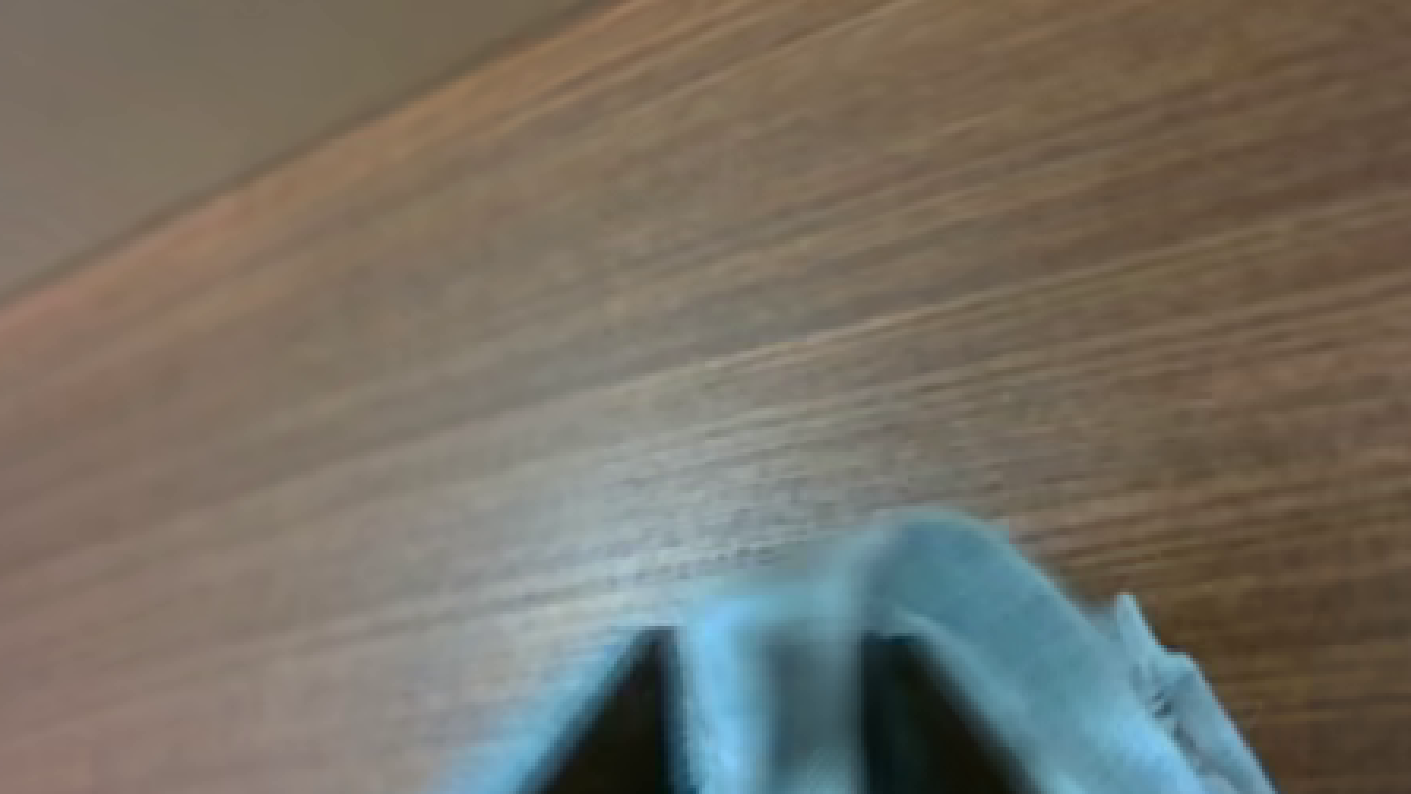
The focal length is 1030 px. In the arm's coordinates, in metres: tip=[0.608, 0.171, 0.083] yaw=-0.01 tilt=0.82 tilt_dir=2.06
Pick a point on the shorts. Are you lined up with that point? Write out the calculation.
Shorts: pixel (1064, 653)
Spot straight below the gripper: (1031, 637)
Error right in the picture ~ 0.005 m
Error up in the picture ~ -0.002 m
Picture right, in the arm's axes = (cos(yaw), sin(yaw)) = (cos(-0.01), sin(-0.01)) = (1.000, -0.010)
Picture up, in the arm's axes = (-sin(yaw), cos(yaw)) = (0.010, 1.000)
Move = error right * picture right + error up * picture up = 0.005 * (1.000, -0.010) + (-0.002) * (0.010, 1.000) = (0.005, -0.002) m
Goal = tip + move = (0.608, 0.171) + (0.005, -0.002) = (0.613, 0.169) m
Distance to move = sqrt(0.005**2 + (-0.002)**2) = 0.005 m
Lined up (within 0.02 m)? 0.005 < 0.02, so yes
